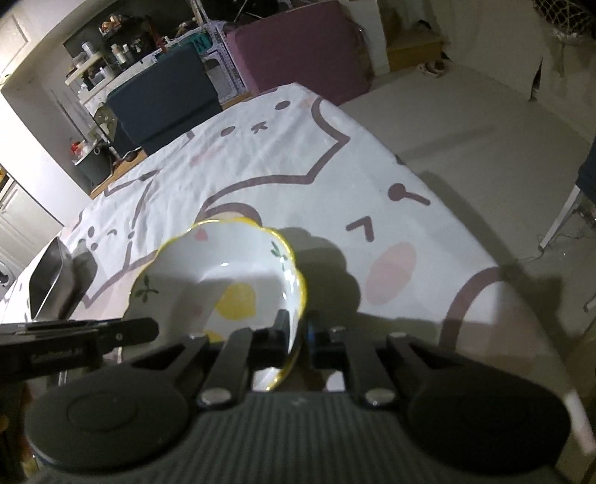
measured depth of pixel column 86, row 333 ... 4.6 inches
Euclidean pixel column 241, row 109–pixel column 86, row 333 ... 15.5 inches
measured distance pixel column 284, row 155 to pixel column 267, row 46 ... 57.4 inches
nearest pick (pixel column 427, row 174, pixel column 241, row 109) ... pixel column 241, row 109
